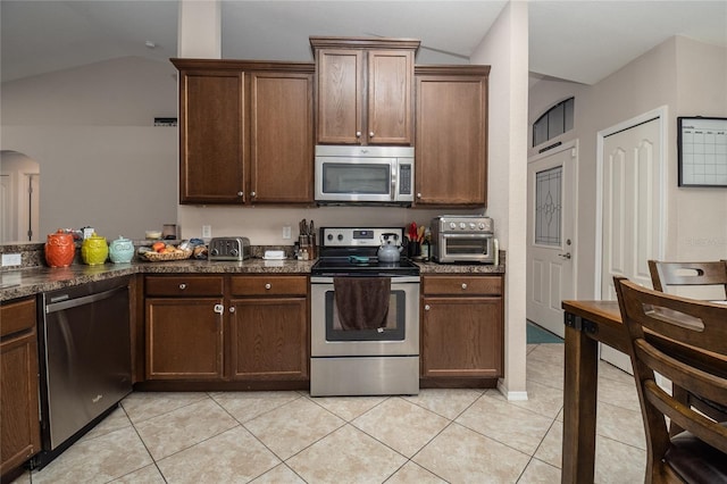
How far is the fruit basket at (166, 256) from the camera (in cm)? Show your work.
Opposite edges: (140, 256), (191, 254)
Physical size ≈ 37.8 cm
Apparent size = sqrt((191 - 140)^2 + (256 - 254)^2) = 51 px
Focal length ≈ 320 px
Depth = focal length * physical size / apparent size = 320 * 37.8 / 51 = 237.2 cm
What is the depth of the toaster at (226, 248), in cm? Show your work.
Opposite edges: (207, 248), (250, 248)
Physical size ≈ 32.5 cm
Apparent size = 250 - 207 = 43 px
Depth = focal length * physical size / apparent size = 320 * 32.5 / 43 = 241.9 cm
